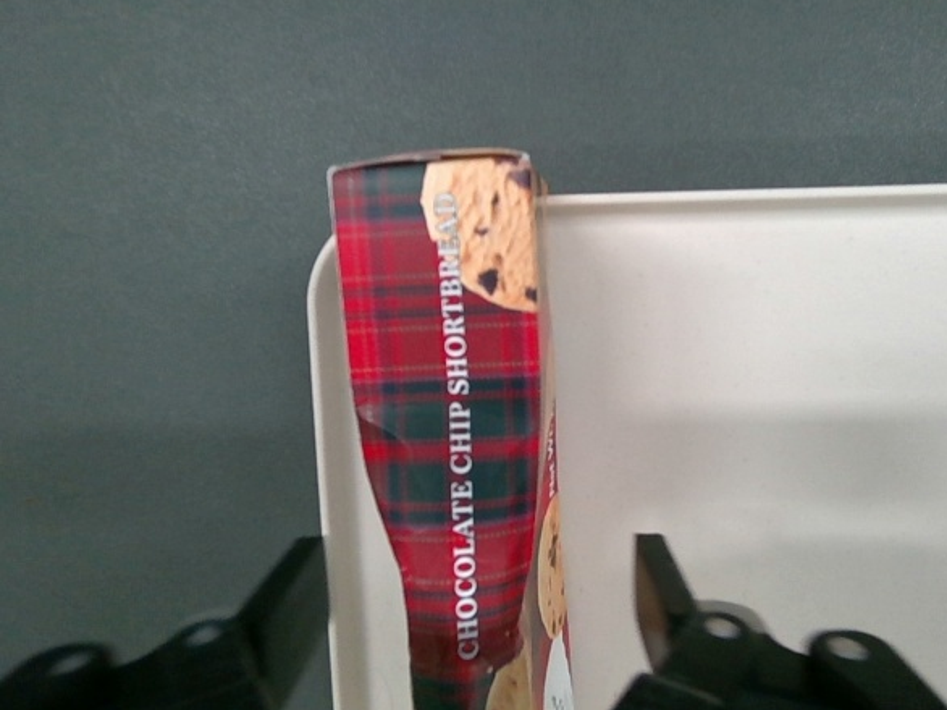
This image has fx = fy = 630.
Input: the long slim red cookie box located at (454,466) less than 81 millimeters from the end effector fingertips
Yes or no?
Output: Yes
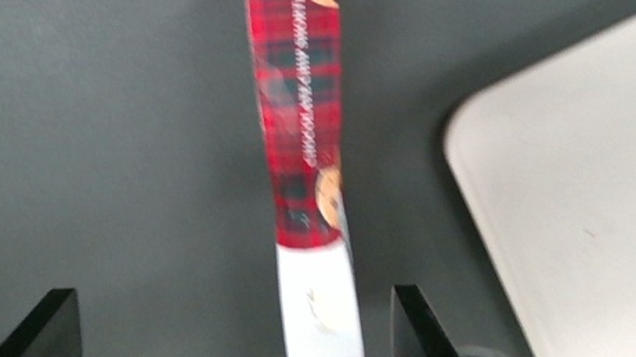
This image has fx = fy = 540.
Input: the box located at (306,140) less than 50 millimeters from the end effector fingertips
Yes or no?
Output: No
